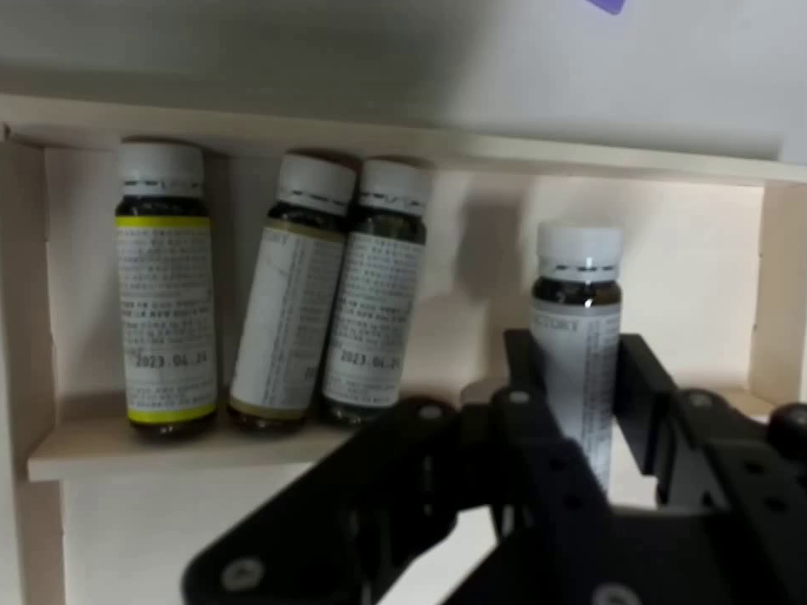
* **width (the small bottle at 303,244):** 2.3 centimeters.
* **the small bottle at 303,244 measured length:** 7.9 centimeters.
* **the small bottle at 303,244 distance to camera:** 17.3 centimeters.
